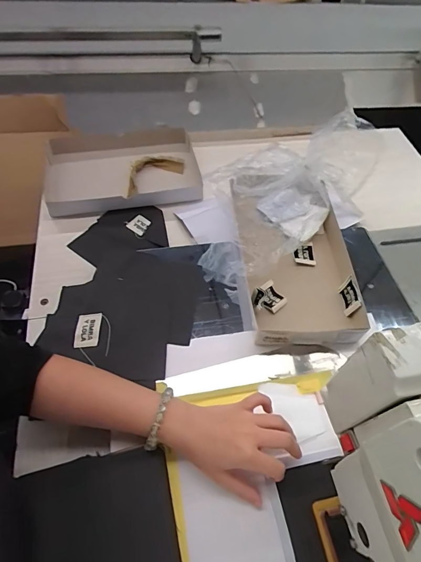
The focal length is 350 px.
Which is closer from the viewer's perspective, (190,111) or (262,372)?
(262,372)

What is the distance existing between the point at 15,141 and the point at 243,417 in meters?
0.772

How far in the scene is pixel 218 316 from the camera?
1.708ft

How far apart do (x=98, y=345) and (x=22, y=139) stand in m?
0.574

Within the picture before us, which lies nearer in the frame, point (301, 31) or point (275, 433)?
point (275, 433)

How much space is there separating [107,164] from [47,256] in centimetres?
24.2

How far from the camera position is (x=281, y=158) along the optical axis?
601 millimetres

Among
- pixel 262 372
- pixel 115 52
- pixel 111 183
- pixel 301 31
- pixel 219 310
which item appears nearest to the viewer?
pixel 262 372

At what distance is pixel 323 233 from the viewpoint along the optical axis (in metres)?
0.615

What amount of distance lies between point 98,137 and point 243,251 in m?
0.414

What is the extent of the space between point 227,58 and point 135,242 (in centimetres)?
79.4

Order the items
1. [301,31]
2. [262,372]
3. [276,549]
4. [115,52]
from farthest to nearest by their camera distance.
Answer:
1. [301,31]
2. [115,52]
3. [262,372]
4. [276,549]

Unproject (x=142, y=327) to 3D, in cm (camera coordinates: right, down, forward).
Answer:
(-9.6, 6.6, 50.1)

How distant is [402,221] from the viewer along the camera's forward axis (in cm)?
71.1

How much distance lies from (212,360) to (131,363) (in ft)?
0.360

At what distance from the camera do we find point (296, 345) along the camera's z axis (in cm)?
49.9

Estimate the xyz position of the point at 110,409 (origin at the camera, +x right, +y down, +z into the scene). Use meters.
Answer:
(-0.113, 0.145, 0.399)

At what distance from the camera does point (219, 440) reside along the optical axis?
1.236 feet

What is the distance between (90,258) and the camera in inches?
22.82

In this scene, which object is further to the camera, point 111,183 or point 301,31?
point 301,31

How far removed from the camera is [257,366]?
1.578ft

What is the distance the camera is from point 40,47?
2.945ft

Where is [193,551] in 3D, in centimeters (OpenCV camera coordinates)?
(-1.8, 28.5, 37.2)
